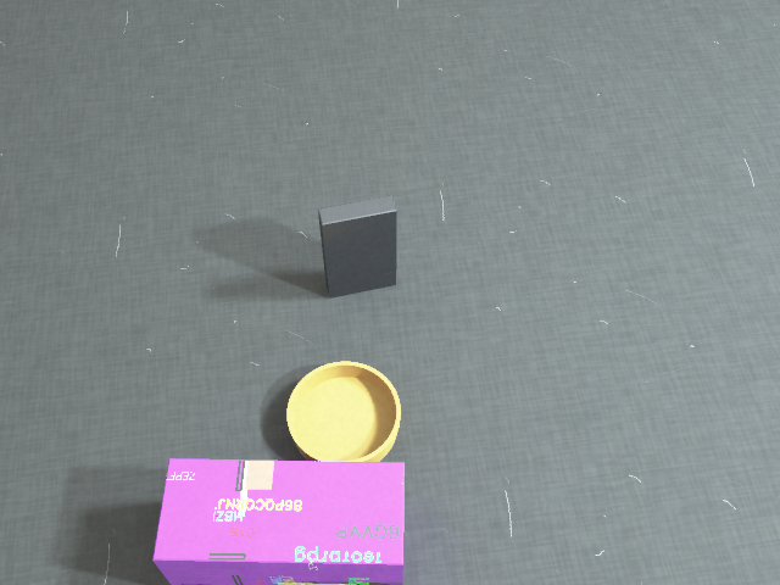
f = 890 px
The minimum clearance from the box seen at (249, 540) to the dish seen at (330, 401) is 1.8 centimeters.
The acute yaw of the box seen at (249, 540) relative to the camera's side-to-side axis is 1 deg.
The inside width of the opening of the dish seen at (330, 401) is 7.5 centimeters.
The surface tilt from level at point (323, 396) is 0 deg.
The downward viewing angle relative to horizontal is 57 deg.
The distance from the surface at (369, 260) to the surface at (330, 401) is 11.2 centimeters.
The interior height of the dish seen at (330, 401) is 1.6 centimeters.
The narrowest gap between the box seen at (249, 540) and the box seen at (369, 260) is 16.7 centimeters.
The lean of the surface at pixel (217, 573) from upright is 0 deg.
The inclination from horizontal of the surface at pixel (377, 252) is 90 deg.
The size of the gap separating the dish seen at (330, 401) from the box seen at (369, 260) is 6.9 centimeters.
